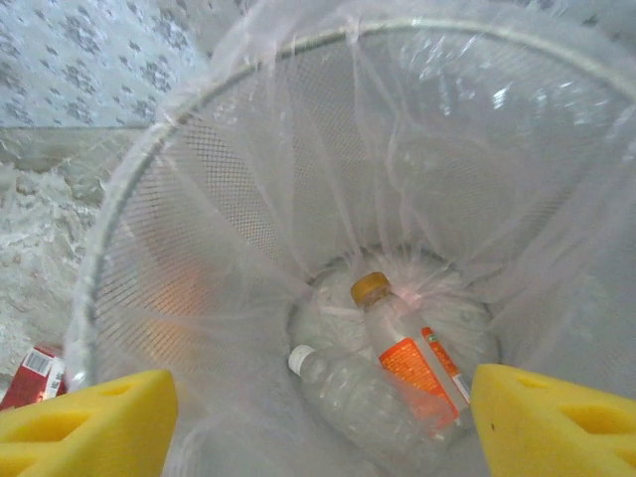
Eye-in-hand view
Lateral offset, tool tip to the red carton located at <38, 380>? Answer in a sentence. The off-center distance of the red carton located at <38, 380> from the gripper centerline is 11.2 inches left.
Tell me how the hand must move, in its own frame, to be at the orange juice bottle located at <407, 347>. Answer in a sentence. It's 3.1 inches right, 6.5 inches down and 8.1 inches forward in the gripper's frame.
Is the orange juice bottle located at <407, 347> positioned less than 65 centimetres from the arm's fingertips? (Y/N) Y
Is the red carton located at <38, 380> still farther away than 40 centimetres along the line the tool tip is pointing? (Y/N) N
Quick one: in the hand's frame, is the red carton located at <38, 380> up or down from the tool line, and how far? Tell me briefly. It's 8.8 inches down.
